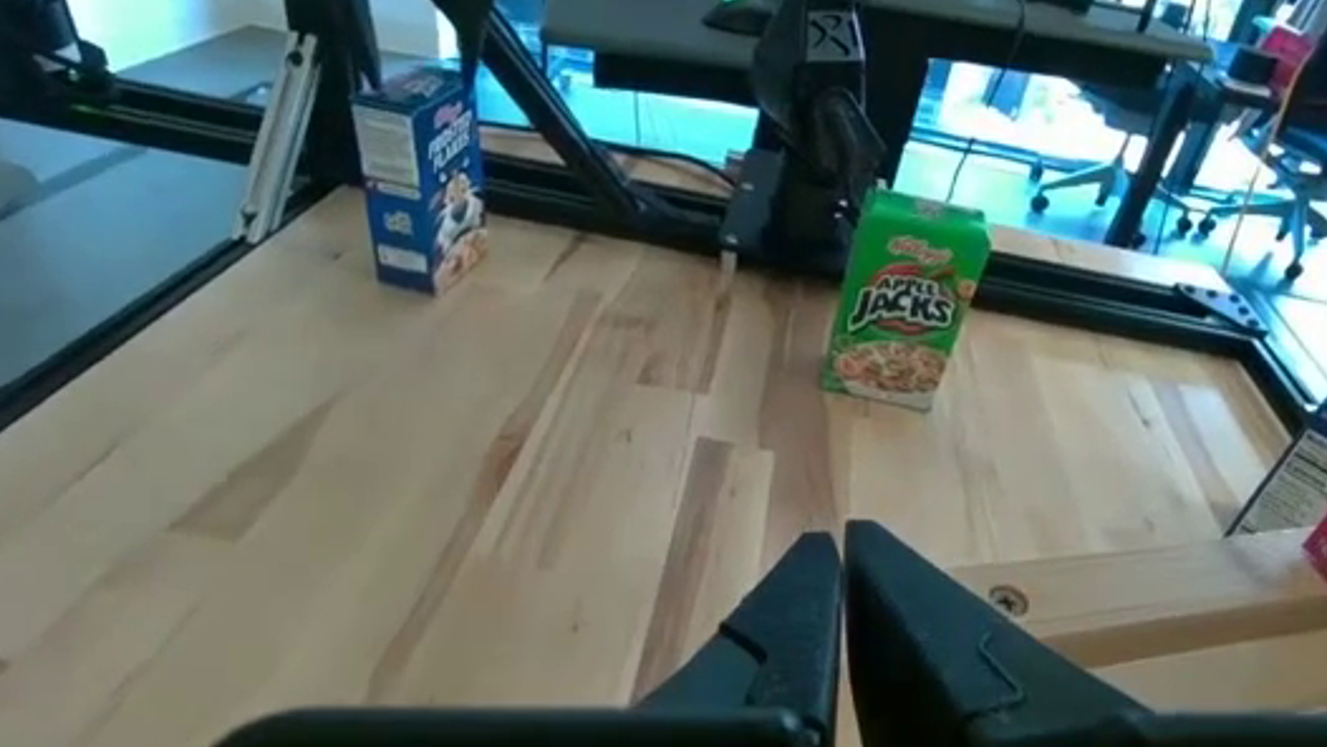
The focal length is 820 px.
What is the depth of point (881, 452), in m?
0.483
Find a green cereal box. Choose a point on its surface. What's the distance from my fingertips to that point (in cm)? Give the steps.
Where the fingertips would meet: at (847, 551), depth ~ 10.9 cm
Green cereal box: at (917, 261), depth ~ 46.4 cm
Ahead = object depth - fingertip depth = 46.4 - 10.9 = 35.5 cm
Right of the fingertips ~ 7.4 cm
Down from the fingertips ~ -10.4 cm
Total distance = sqrt(ahead**2 + right**2 + down**2) = sqrt(35.5**2 + 7.4**2 + (-10.4)**2) = 37.7 cm
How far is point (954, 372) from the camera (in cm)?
56.8
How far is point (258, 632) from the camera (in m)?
0.321
